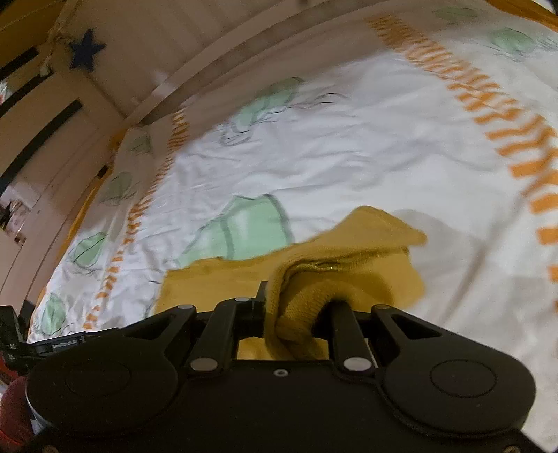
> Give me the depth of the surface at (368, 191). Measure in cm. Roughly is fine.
The camera is 26 centimeters from the surface at (368, 191).
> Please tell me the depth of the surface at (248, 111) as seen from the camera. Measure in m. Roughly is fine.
Approximately 0.65 meters.
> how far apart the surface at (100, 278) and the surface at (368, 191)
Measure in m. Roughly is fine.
My estimate is 0.70 meters.
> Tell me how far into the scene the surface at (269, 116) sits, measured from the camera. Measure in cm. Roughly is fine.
Its depth is about 54 centimeters.
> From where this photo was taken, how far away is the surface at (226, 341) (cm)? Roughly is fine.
Roughly 7 centimeters.
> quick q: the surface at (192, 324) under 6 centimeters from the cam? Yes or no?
no
